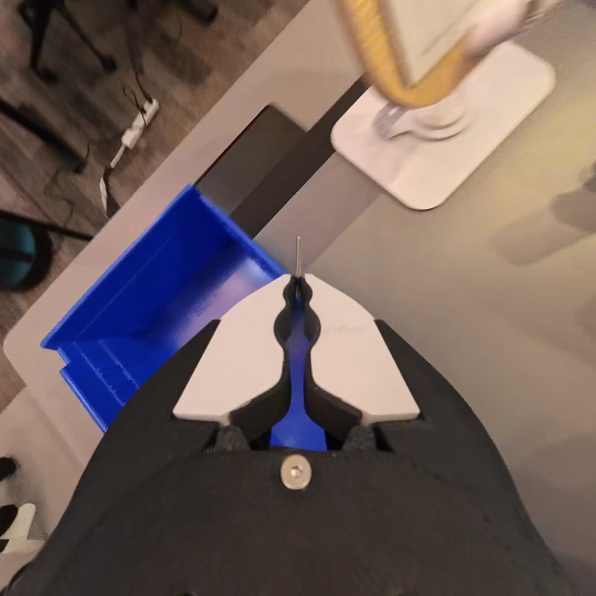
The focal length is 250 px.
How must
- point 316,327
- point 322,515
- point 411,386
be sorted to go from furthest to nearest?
point 316,327 → point 411,386 → point 322,515

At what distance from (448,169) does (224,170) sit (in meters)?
0.285

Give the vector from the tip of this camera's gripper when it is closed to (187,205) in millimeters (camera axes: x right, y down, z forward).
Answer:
(-108, -80, 101)

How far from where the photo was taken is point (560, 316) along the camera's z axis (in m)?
0.269

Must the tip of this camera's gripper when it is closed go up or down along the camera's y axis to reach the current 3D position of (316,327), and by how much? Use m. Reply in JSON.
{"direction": "down", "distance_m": 0.021}

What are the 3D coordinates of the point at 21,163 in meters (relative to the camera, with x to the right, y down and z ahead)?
(-1.506, -0.734, 1.364)

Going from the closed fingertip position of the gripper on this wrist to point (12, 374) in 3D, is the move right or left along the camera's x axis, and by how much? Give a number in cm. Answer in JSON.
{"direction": "left", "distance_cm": 140.6}

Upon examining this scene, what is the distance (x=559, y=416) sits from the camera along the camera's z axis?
259 mm

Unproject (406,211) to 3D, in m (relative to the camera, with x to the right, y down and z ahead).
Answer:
(0.132, -0.106, 0.304)

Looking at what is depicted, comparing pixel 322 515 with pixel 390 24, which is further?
pixel 390 24

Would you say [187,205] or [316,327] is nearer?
[316,327]

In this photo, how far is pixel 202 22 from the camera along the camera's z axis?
1.274 metres

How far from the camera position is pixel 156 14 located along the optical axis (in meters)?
1.322

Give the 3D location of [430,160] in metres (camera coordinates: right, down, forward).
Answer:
(0.160, -0.166, 0.302)

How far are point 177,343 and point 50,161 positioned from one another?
1.733 meters

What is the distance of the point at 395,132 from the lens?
306mm

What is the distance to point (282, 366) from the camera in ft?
0.248

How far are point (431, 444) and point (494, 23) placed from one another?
210mm

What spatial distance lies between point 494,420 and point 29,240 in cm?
183.6

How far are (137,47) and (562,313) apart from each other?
2.041 metres

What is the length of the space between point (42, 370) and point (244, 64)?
1.511 metres

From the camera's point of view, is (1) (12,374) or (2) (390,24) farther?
(1) (12,374)

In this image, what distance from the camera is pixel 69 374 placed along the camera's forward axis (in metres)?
0.236

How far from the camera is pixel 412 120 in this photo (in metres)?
0.305

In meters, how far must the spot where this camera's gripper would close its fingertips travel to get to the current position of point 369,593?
0.120

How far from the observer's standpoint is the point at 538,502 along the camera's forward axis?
254 mm

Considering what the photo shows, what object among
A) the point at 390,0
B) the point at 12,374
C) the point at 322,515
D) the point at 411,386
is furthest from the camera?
the point at 12,374
